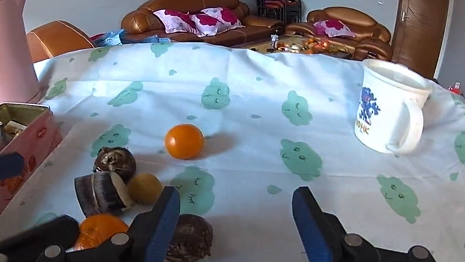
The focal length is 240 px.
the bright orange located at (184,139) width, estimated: 1.6 in.
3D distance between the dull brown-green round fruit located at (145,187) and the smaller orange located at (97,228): 2.3 in.
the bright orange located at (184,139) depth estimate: 9.3 in.
